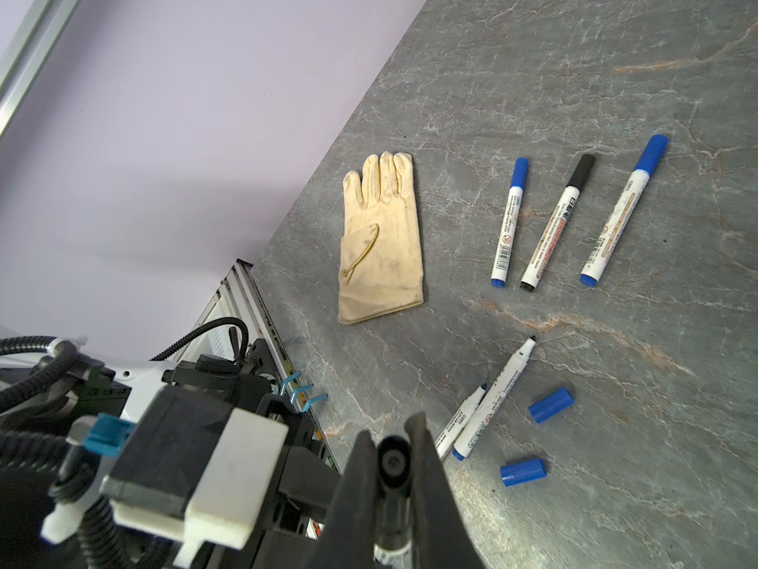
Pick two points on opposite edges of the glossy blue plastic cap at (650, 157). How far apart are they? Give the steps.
Actual span ~ 3.4 cm
Edges: (644, 170), (662, 134)
Apparent span = sqrt((662 - 644)**2 + (170 - 134)**2) = 40 px
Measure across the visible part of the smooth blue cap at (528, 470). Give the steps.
Actual span ~ 3.5 cm
Edges: (502, 477), (545, 467)
Apparent span = sqrt((545 - 502)**2 + (477 - 467)**2) = 44 px
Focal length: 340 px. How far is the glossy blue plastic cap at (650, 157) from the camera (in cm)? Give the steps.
Depth = focal length * actual span / apparent span = 340 * 3.4 / 40 = 28.9 cm
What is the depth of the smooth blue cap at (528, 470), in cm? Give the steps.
Depth = focal length * actual span / apparent span = 340 * 3.5 / 44 = 27.0 cm
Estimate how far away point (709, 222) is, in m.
0.26
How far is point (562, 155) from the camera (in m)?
0.35
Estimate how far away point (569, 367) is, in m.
0.28
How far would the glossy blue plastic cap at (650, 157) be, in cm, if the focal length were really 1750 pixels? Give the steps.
Depth = focal length * actual span / apparent span = 1750 * 3.4 / 40 = 148.8 cm
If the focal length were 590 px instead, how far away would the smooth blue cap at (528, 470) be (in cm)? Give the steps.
Depth = focal length * actual span / apparent span = 590 * 3.5 / 44 = 46.9 cm
